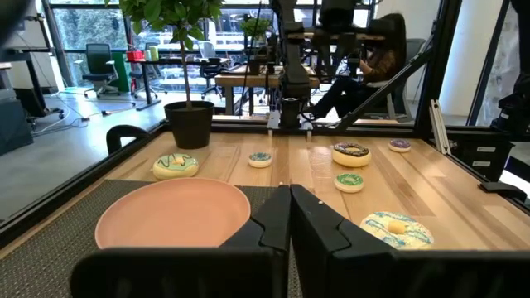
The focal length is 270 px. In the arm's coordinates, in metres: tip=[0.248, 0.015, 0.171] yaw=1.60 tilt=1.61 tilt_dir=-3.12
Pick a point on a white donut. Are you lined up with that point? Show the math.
White donut: at (396, 228)
Going straight down, the gripper lands: below the image
Offset right in the image ≈ 0.151 m
Offset up in the image ≈ 0.187 m
Image right, in the arm's axes = (cos(yaw), sin(yaw)) = (cos(1.60), sin(1.60)) = (-0.029, 1.000)
Image up, in the arm's axes = (-sin(yaw), cos(yaw)) = (-1.000, -0.029)
Move = offset right × image right + offset up × image up = 0.151 × (-0.029, 1.000) + 0.187 × (-1.000, -0.029) = (-0.191, 0.146) m
Target = tip + move = (0.248, 0.015) + (-0.191, 0.146) = (0.057, 0.161) m
Length of the move = √((-0.191)² + 0.146²) = 0.240 m
Lined up (within 0.02 m)? 0.240 ≥ 0.02, so no
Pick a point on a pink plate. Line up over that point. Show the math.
Pink plate: at (185, 212)
Going straight down, the gripper lands: below the image
Offset right in the image ≈ -0.129 m
Offset up in the image ≈ 0.247 m
Image right, in the arm's axes = (cos(yaw), sin(yaw)) = (cos(1.60), sin(1.60)) = (-0.029, 1.000)
Image up, in the arm's axes = (-sin(yaw), cos(yaw)) = (-1.000, -0.029)
Move = offset right × image right + offset up × image up = -0.129 × (-0.029, 1.000) + 0.247 × (-1.000, -0.029) = (-0.243, -0.136) m
Target = tip + move = (0.248, 0.015) + (-0.243, -0.136) = (0.005, -0.121) m
Length of the move = √((-0.243)² + (-0.136)²) = 0.278 m
Lined up before the move (within 0.02 m)? 0.278 ≥ 0.02, so no
